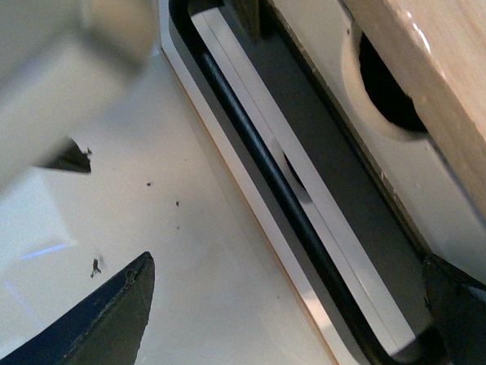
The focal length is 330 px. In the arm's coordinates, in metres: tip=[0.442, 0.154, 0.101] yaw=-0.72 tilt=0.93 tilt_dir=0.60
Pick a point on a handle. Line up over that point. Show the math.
Handle: pixel (270, 172)
Going straight down, the gripper lands at: (199, 294)
Offset right in the image ≈ -0.006 m (measured parallel to the ground, though from here the point appears right of the landing spot)
Offset up in the image ≈ 0.031 m
Image right, in the arm's axes = (cos(yaw), sin(yaw)) = (cos(-0.72), sin(-0.72)) = (0.752, -0.659)
Image up, in the arm's axes = (-sin(yaw), cos(yaw)) = (0.659, 0.752)
Move = offset right × image right + offset up × image up = -0.006 × (0.752, -0.659) + 0.031 × (0.659, 0.752) = (0.016, 0.027) m
Target = tip + move = (0.442, 0.154) + (0.016, 0.027) = (0.458, 0.181) m
Distance to move = √(0.016² + 0.027²) = 0.031 m
Lined up before moving (within 0.02 m)? 0.031 ≥ 0.02, so no
